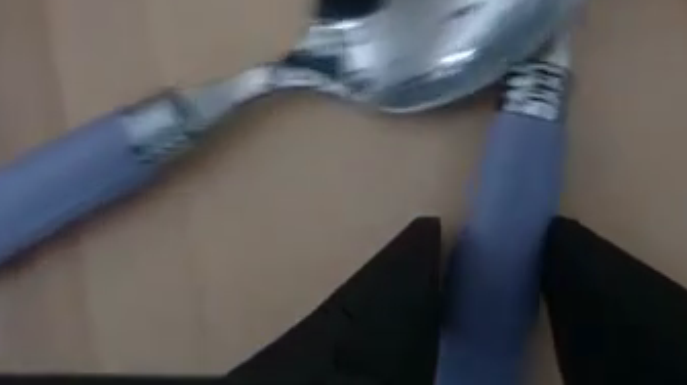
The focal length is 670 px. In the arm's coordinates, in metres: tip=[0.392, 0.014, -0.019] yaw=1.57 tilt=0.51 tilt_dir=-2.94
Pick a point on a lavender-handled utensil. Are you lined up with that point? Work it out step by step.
Lavender-handled utensil: at (493, 281)
Going straight down, the gripper lands at: (506, 257)
Error right in the image ≈ -0.002 m
Error up in the image ≈ -0.003 m
Image right, in the arm's axes = (cos(yaw), sin(yaw)) = (cos(1.57), sin(1.57)) = (0.001, 1.000)
Image up, in the arm's axes = (-sin(yaw), cos(yaw)) = (-1.000, 0.001)
Move = error right × image right + error up × image up = -0.002 × (0.001, 1.000) + (-0.003) × (-1.000, 0.001) = (0.003, -0.002) m
Target = tip + move = (0.392, 0.014) + (0.003, -0.002) = (0.395, 0.012) m
Length of the move = √(0.003² + (-0.002)²) = 0.004 m
Lined up (within 0.02 m)? 0.004 < 0.02, so yes
